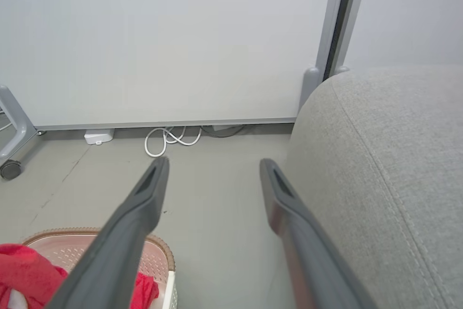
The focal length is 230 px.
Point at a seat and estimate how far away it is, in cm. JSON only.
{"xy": [411, 173], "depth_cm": 19.1}
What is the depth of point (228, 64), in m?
0.631
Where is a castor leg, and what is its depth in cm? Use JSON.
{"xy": [11, 168], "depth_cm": 70.9}
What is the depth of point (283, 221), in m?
0.077
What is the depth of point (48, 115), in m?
0.777
